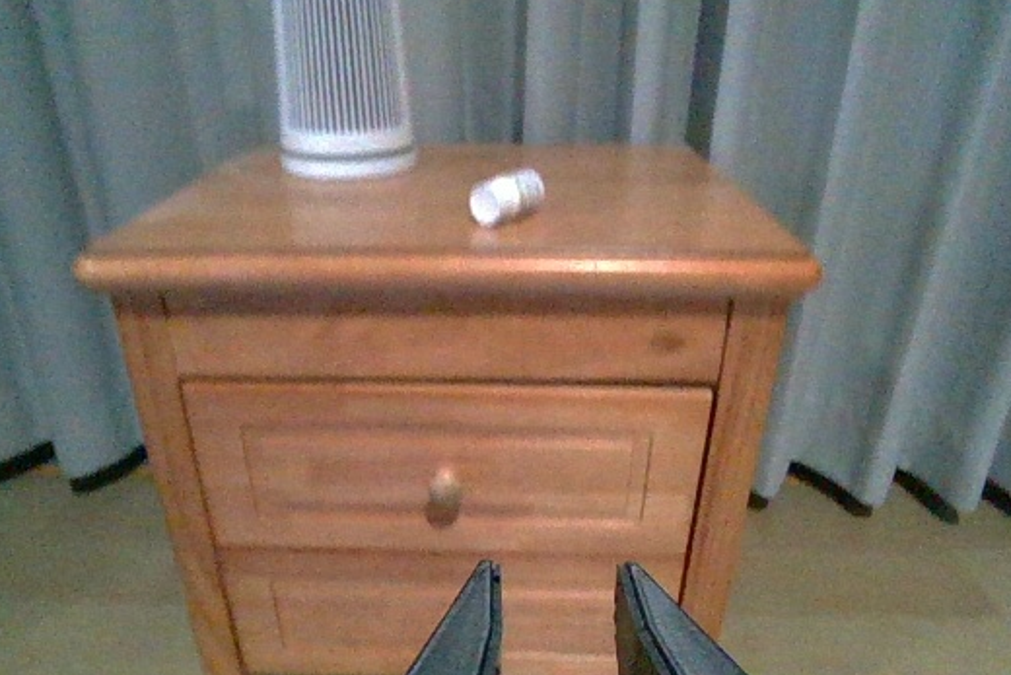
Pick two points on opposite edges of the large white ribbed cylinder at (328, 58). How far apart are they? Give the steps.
Actual size ≈ 11.0 cm
Endpoints: (277, 62), (403, 54)
Size in the image = √((403 - 277)² + (62 - 54)²) = 126 px
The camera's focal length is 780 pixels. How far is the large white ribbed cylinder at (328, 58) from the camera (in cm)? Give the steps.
Distance from the camera = focal length × actual size / size in the image = 780 × 11.0 / 126 = 68.1 cm
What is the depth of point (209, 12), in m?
0.860
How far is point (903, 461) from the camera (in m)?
1.113
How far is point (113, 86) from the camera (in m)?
0.857
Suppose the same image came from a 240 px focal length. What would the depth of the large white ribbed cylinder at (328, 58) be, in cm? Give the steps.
Distance from the camera = focal length × actual size / size in the image = 240 × 11.0 / 126 = 21.0 cm
